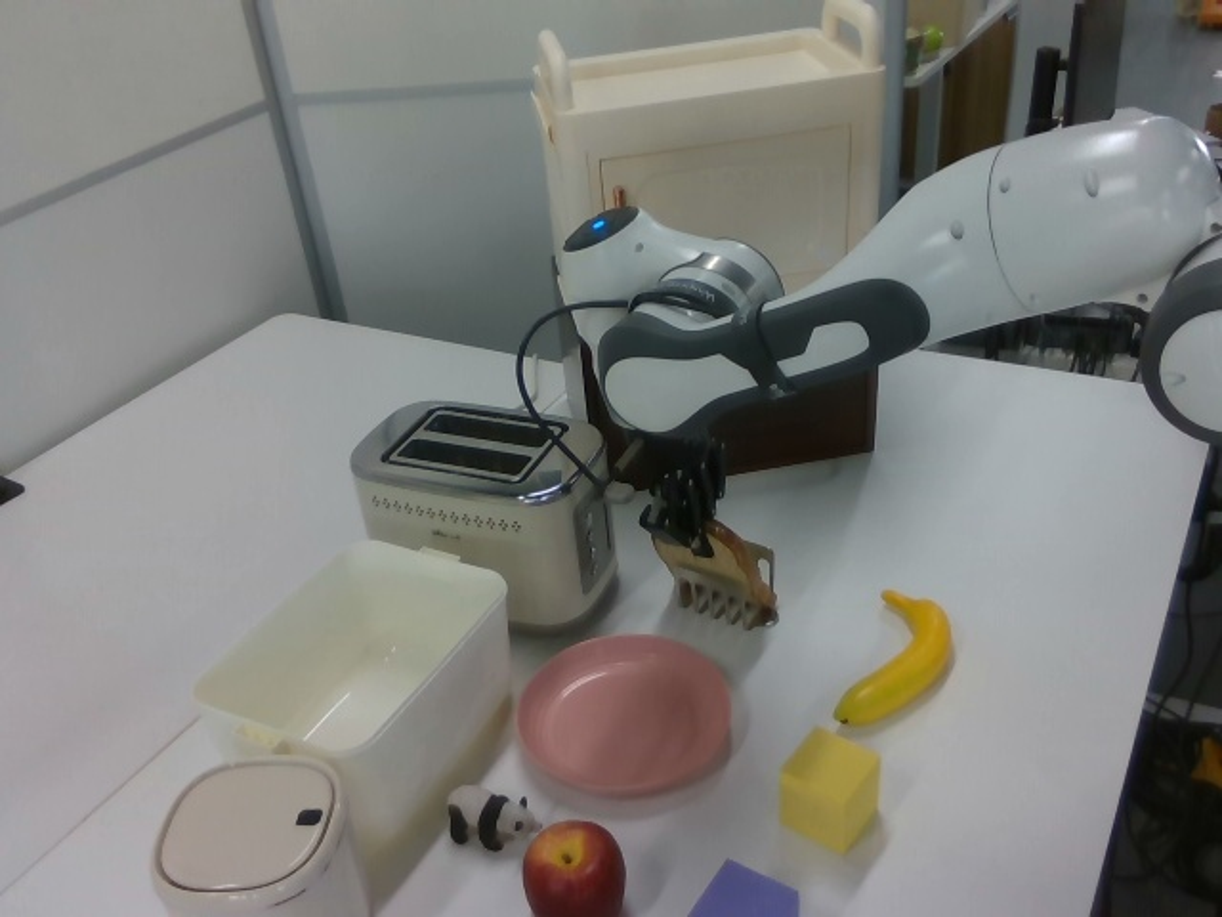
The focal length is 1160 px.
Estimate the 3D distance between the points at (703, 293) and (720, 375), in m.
0.086
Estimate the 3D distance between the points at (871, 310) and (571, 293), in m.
0.285
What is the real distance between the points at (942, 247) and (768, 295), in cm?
19.6
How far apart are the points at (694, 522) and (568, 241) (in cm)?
30.1
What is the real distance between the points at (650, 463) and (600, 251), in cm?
21.3
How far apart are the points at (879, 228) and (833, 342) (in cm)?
8.0
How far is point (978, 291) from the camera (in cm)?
72.5
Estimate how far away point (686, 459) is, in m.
1.027
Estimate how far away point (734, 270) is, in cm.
88.6
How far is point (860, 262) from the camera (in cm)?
74.8
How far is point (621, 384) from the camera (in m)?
0.844
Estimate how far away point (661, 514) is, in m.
1.052
